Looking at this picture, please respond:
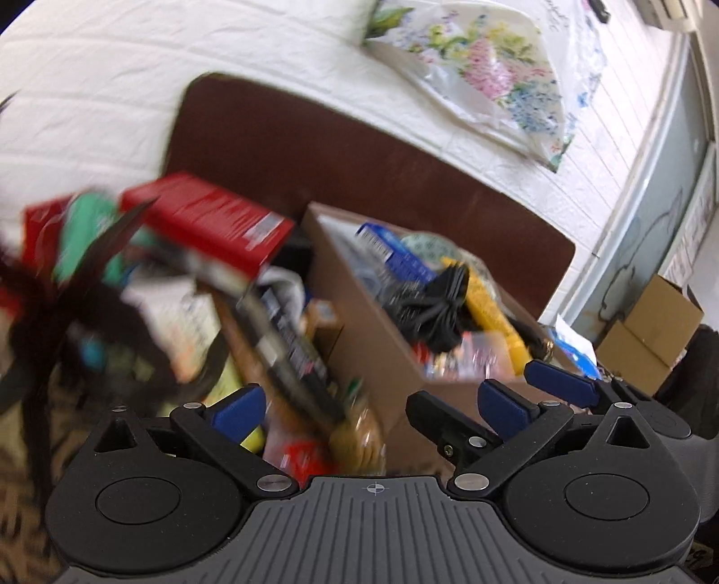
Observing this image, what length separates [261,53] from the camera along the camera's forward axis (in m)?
0.29

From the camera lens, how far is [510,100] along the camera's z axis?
16.47 inches

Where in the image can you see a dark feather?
(54, 305)

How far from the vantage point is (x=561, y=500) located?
0.05 metres

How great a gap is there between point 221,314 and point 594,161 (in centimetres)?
86.9

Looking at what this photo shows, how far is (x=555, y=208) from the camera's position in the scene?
2.211ft

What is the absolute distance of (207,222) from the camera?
0.751 ft

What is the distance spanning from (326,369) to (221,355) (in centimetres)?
10.4

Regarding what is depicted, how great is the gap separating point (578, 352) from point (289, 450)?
1.818 feet

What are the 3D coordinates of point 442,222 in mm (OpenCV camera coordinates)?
(113, -133, 518)

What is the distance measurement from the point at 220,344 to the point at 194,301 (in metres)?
0.04

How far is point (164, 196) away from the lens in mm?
225

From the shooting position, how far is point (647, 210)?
90.2cm

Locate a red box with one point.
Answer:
(211,220)

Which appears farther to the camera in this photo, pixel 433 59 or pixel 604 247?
pixel 604 247

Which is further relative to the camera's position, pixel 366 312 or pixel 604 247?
pixel 604 247

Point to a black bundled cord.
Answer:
[431,305]

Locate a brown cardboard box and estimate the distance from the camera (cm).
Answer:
(359,355), 25.7 cm

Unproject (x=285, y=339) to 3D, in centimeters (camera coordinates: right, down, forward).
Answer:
(-6.6, 2.6, 24.8)

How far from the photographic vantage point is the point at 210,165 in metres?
0.33

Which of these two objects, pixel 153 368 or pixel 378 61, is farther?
pixel 378 61
